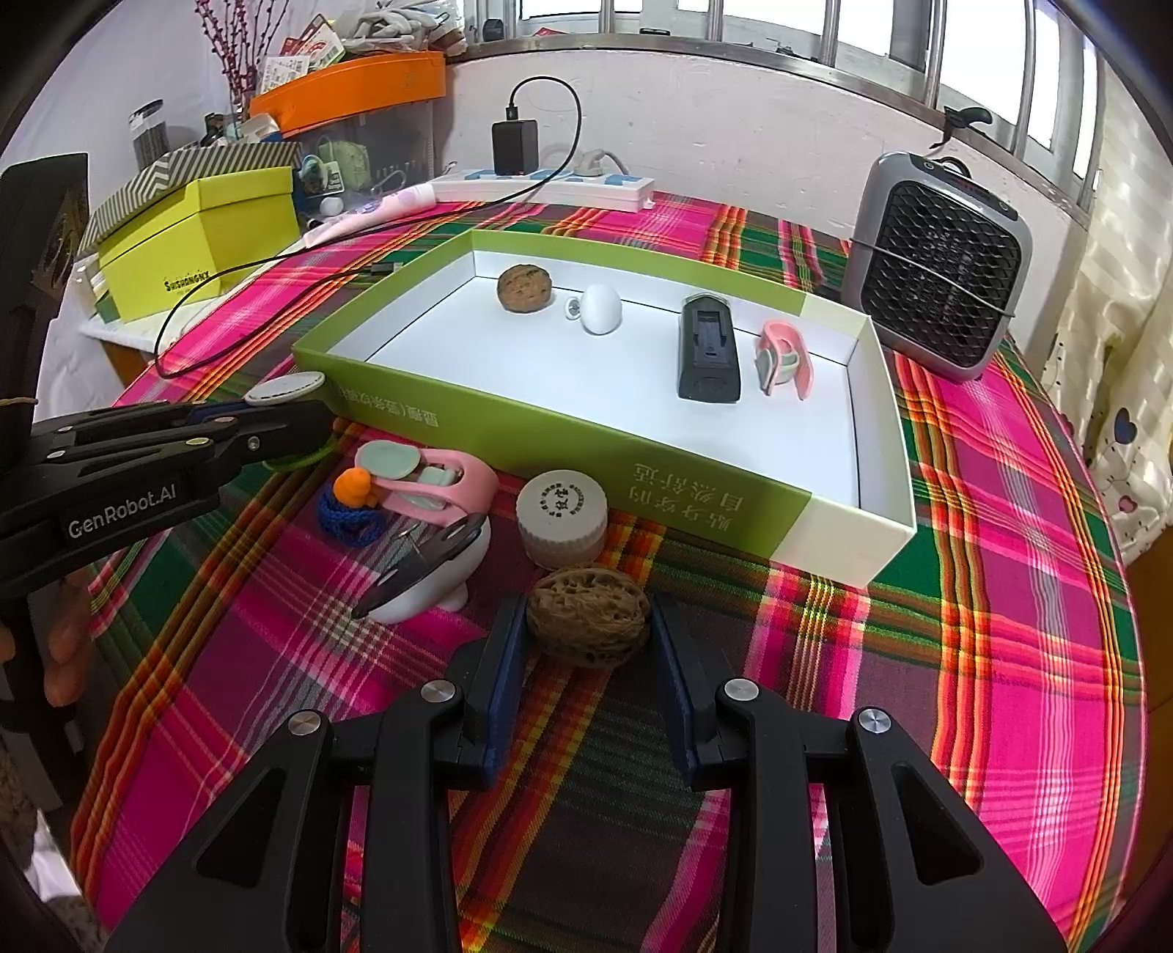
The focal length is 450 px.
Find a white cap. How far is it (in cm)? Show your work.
Location: (561, 517)
Edge pixels: (517, 526), (608, 511)
Span in pixels = √((608 - 517)² + (526 - 511)²) = 92 px
Real span ≈ 2.6 cm
Distance = focal length × real span / span in pixels = 450 × 2.6 / 92 = 12.7 cm
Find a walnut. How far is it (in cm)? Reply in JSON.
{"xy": [523, 288], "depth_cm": 21.6}
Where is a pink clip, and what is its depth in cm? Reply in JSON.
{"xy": [785, 360], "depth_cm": 19.2}
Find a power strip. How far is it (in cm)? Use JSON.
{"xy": [549, 193], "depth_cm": 38.1}
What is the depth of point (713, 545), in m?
0.140
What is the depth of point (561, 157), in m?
0.493
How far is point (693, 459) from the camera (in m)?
0.118
